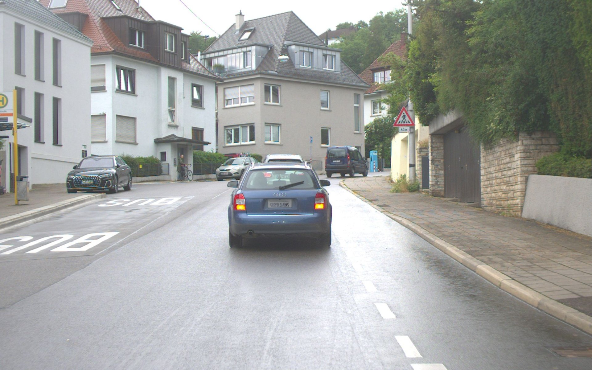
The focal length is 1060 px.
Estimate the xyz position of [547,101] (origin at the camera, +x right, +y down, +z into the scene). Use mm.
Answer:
(5272, -1655, 22007)

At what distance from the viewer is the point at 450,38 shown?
88.8ft

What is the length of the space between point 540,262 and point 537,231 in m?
4.63

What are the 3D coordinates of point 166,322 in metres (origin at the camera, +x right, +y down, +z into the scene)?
(-1.21, 1.34, 10.03)

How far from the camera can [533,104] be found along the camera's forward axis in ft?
71.5

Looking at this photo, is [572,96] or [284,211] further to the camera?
[572,96]

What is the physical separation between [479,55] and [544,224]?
281 inches

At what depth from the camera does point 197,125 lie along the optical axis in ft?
236

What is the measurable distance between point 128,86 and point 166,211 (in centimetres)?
3805

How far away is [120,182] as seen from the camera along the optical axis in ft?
135

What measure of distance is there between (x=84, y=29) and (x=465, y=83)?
32.2 m

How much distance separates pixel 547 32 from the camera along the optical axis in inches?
808

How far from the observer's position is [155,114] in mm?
66740

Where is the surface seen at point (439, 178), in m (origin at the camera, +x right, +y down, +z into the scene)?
(4.95, -0.09, 35.85)

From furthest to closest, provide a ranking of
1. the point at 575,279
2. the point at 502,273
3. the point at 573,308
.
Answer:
the point at 502,273, the point at 575,279, the point at 573,308

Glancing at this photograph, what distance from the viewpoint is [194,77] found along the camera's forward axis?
71.4 meters

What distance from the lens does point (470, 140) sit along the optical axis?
3204cm

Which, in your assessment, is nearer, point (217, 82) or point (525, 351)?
point (525, 351)

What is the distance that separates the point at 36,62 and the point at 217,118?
27.0 metres

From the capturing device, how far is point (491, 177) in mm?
26389

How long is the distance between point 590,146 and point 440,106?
44.8ft

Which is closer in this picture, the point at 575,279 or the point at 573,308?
the point at 573,308

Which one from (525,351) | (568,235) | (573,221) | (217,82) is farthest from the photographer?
(217,82)
